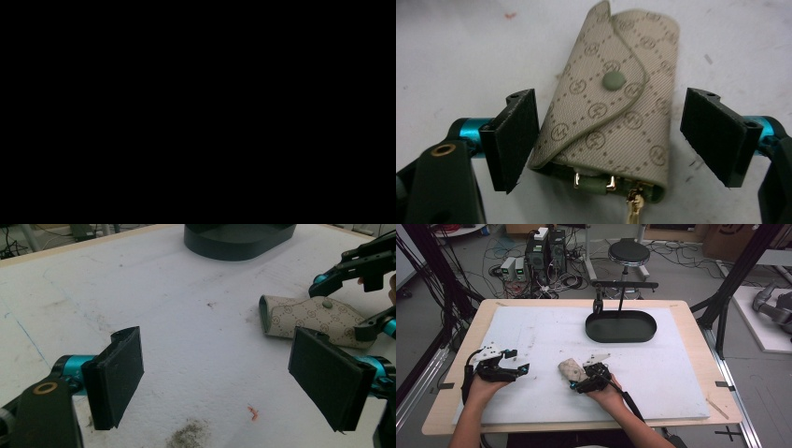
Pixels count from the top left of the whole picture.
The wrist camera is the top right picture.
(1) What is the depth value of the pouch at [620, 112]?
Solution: about 8.6 cm
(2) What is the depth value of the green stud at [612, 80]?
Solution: about 9.1 cm
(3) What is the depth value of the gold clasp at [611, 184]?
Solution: about 8.5 cm
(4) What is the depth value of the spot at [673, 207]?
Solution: about 9.3 cm
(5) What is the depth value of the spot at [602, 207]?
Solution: about 9.7 cm
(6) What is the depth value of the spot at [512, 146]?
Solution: about 7.6 cm
